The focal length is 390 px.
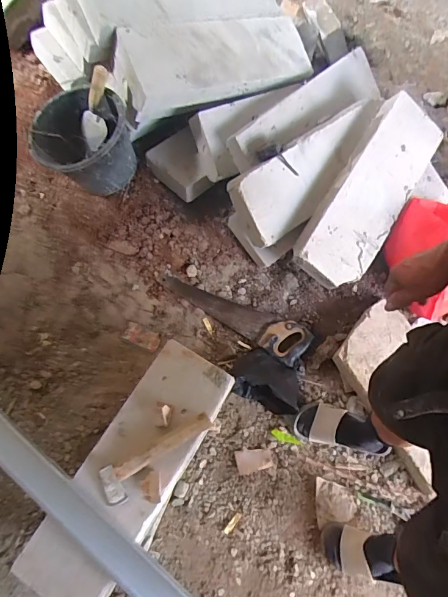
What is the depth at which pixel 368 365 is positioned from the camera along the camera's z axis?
43.50 inches

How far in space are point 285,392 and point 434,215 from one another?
66.4 cm

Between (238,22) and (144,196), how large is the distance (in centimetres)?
58.3

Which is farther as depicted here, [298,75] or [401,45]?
[401,45]

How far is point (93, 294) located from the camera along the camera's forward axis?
124.0 cm

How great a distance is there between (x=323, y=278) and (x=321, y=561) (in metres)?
0.748

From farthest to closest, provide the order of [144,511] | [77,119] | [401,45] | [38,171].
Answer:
[401,45] > [38,171] > [77,119] > [144,511]

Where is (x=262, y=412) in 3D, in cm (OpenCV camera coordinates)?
(11.4, 33.6, 115.1)

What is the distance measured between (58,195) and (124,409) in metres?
0.791

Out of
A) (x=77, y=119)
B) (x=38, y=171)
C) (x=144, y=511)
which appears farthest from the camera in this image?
(x=38, y=171)

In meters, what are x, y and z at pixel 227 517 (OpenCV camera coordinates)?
(0.011, 0.588, 1.047)

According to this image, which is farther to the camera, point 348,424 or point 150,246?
point 150,246

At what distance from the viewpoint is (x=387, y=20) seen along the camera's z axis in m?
1.643

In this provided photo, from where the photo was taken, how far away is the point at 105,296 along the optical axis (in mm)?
1241

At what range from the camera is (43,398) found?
3.798ft

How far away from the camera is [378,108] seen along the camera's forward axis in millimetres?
1160

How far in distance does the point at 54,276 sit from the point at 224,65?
818 millimetres

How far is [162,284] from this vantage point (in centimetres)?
123.7

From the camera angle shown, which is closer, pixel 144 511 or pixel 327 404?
pixel 144 511

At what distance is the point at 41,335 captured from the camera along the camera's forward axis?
1.218m

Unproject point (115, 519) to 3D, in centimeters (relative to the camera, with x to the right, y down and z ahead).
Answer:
(-23.3, 47.3, 83.5)

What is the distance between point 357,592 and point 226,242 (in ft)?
3.359

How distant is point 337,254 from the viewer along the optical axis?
1.078 metres
